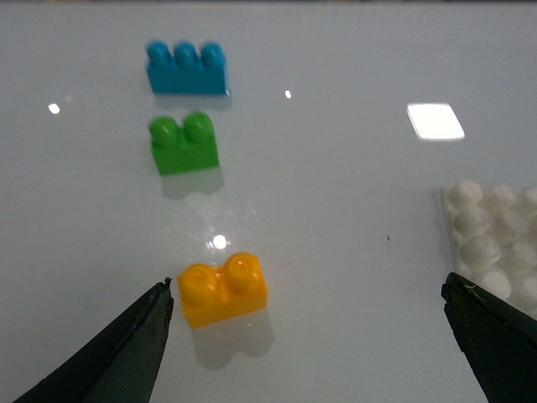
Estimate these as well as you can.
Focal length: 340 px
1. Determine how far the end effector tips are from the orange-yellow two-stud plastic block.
147mm
